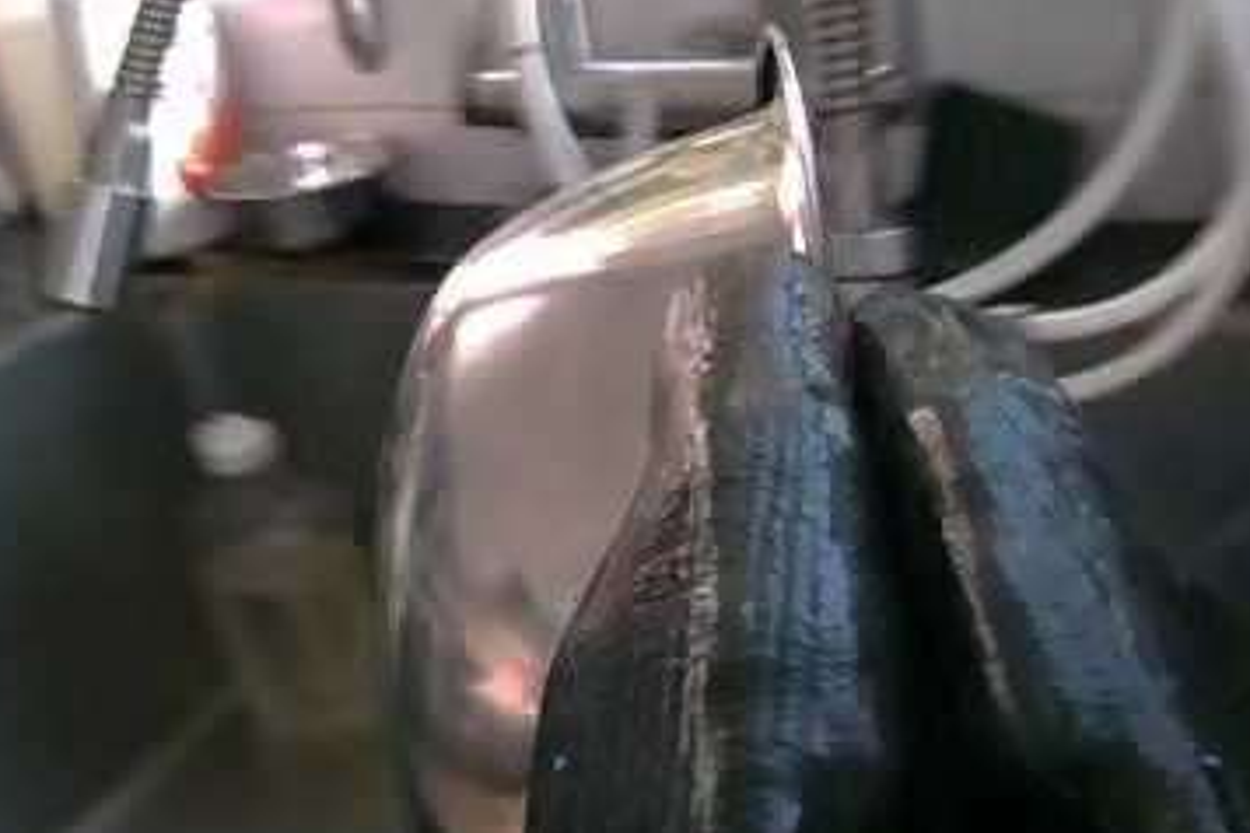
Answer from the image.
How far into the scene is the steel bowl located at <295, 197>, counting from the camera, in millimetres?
622 mm.
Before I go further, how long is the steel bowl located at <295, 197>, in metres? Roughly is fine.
0.08 m.
